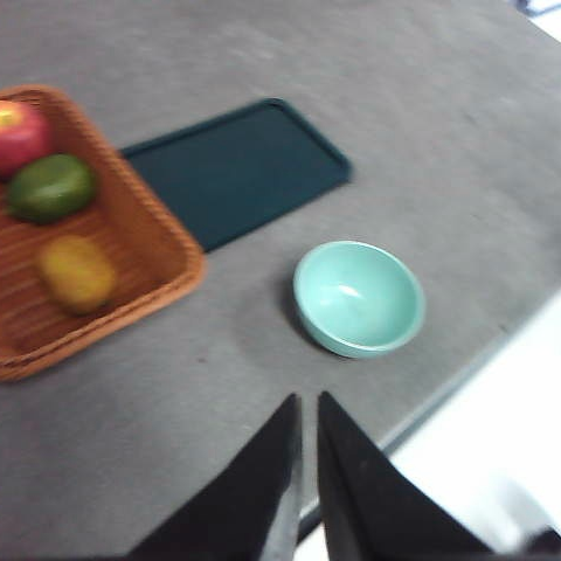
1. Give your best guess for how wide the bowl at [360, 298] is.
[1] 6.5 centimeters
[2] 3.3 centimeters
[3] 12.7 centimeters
3
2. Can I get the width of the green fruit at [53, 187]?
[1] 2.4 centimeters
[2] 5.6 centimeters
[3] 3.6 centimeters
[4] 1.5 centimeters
2
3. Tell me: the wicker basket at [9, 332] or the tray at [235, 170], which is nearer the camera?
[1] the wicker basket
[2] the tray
1
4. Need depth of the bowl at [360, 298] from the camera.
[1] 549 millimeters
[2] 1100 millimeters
1
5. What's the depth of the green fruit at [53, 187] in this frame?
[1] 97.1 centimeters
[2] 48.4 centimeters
2
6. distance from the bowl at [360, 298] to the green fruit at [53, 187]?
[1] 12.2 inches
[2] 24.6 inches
1
